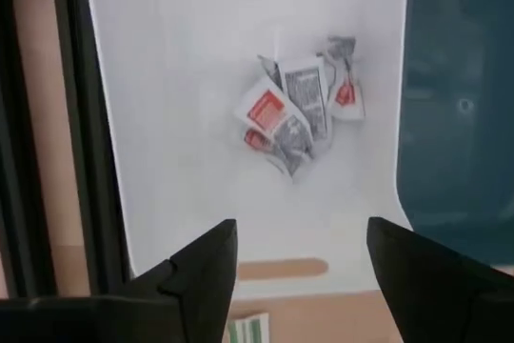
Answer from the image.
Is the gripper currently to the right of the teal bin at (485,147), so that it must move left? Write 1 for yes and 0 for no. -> 0
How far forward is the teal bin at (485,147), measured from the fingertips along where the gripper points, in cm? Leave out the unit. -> 11.2
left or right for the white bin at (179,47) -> left
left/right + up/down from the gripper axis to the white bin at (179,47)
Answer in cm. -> left by 6.7, up by 6.5
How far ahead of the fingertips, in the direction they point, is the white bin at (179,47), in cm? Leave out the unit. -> 10.5
